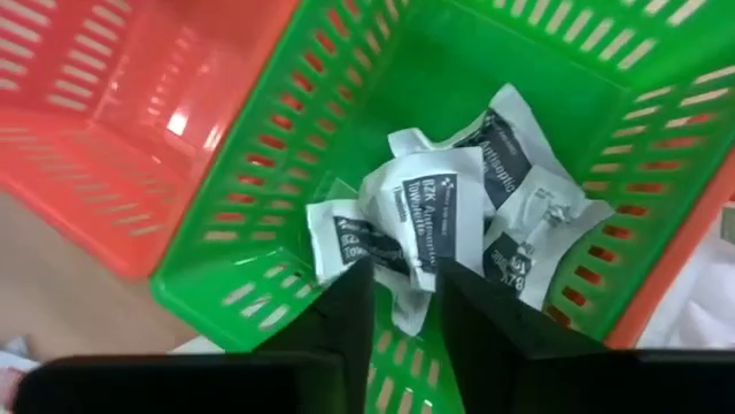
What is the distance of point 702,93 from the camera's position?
0.101m

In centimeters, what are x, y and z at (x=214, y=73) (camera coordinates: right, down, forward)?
(-7.0, -5.9, 16.2)

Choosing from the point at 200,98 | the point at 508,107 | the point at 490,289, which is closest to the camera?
the point at 490,289

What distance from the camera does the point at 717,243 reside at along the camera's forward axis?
0.392ft

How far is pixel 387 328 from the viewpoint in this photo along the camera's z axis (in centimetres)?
14.3

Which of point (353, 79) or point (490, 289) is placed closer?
point (490, 289)

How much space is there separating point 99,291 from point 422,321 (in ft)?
0.502

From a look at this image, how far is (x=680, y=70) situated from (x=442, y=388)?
0.126 metres

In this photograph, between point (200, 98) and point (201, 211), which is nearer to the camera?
point (201, 211)

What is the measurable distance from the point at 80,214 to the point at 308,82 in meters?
0.081

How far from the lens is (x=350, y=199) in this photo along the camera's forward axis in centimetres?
15.2

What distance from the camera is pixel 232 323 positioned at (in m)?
0.109

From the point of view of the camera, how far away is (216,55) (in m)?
0.162

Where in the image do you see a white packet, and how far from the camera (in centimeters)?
(419, 219), 12.4 centimeters

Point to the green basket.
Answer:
(551, 69)

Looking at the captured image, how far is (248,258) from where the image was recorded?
138 millimetres

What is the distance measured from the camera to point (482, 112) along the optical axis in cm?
14.2

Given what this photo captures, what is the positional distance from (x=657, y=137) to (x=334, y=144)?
107 mm

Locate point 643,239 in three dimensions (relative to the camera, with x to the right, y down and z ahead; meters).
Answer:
(0.066, 0.008, 0.090)
